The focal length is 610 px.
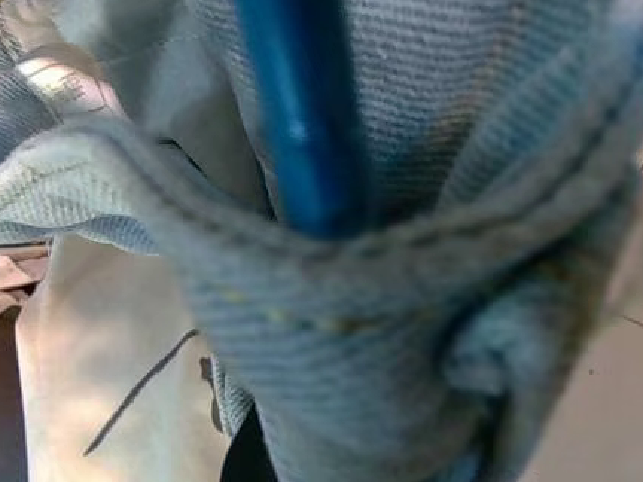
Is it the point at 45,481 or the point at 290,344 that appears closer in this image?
the point at 290,344

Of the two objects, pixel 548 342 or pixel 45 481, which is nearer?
pixel 548 342

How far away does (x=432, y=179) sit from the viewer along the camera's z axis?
0.064 meters

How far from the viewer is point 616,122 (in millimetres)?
53

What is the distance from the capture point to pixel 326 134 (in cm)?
5.9

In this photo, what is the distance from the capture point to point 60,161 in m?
0.070

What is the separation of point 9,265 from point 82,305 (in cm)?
33.9

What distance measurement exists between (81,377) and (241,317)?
0.221 meters

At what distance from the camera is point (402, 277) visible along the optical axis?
5.4cm

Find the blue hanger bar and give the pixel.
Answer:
(280, 64)

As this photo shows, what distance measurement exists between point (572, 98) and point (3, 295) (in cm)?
57.0

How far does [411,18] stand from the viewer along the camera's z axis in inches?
2.29

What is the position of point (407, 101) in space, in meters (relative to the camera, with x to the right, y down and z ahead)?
(0.009, -0.014, 0.062)

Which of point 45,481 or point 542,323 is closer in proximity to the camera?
point 542,323

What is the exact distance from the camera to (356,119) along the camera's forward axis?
0.061 metres

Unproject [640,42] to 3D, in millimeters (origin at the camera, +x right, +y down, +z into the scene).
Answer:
(27, -17, 52)

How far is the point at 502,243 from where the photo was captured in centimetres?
5.3

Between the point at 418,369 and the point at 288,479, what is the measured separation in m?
0.018
